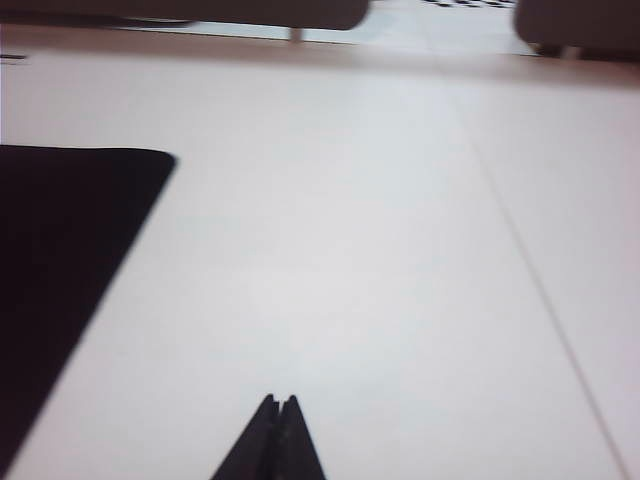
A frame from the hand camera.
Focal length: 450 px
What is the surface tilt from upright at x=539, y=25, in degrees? 5°
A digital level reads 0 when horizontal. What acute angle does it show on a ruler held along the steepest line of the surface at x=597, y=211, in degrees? 0°
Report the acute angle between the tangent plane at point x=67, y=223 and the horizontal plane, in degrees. 1°
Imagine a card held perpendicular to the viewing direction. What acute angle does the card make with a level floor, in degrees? 50°
